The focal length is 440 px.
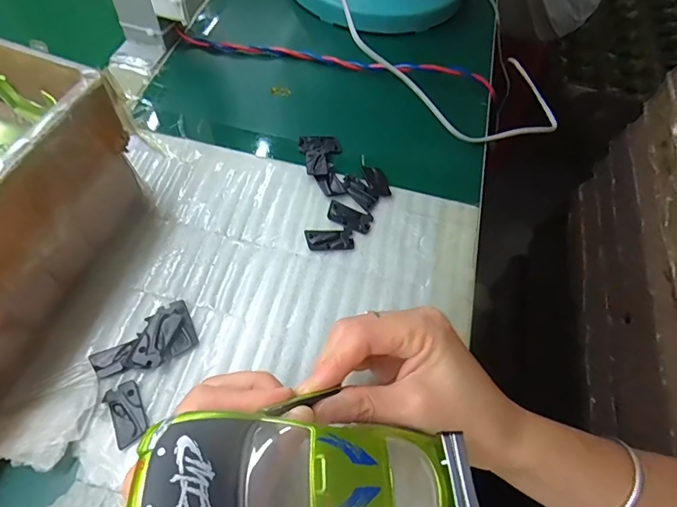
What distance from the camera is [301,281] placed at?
0.981ft

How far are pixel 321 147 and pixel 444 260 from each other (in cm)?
13.7

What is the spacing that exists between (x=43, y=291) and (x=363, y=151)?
0.837ft

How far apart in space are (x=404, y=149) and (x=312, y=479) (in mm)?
286

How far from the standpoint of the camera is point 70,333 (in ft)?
0.898

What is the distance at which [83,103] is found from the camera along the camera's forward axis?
23.8cm

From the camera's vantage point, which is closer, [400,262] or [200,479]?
[200,479]

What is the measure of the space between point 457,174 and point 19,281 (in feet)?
1.019

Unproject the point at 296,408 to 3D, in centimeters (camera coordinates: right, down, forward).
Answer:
(-1.8, 6.4, 18.3)

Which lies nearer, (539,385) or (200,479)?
(200,479)

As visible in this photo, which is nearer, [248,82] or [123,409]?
[123,409]

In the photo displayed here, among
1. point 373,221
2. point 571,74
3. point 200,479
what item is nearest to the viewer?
point 200,479

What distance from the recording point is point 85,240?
0.275 meters

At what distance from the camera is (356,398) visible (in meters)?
0.198

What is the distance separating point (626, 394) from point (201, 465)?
0.623 m

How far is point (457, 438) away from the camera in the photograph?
0.194 meters

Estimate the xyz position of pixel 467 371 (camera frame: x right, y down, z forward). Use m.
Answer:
(0.063, 0.057, 0.215)

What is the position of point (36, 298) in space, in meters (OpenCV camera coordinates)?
(-0.172, 0.025, 0.252)

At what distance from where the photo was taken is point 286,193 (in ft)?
1.095

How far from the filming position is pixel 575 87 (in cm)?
124.8

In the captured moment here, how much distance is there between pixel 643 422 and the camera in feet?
1.785

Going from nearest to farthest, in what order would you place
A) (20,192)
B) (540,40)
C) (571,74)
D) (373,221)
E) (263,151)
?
(20,192), (373,221), (263,151), (540,40), (571,74)

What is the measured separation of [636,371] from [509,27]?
0.804 metres
